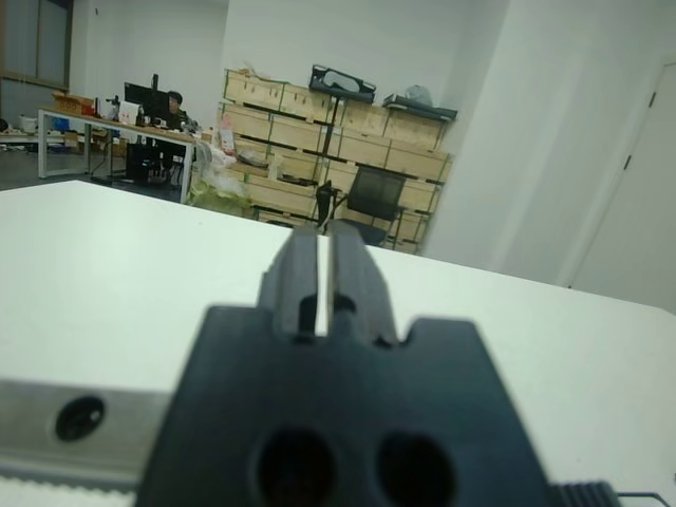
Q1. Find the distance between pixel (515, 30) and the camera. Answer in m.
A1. ~1.995 m

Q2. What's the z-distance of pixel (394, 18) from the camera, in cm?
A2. ~263.9 cm

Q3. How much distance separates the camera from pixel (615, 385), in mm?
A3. ~346 mm

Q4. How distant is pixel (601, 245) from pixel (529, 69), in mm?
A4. ~1283 mm

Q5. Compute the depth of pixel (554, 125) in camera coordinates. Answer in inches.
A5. ~83.8 in

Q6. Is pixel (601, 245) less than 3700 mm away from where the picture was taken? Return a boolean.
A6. true

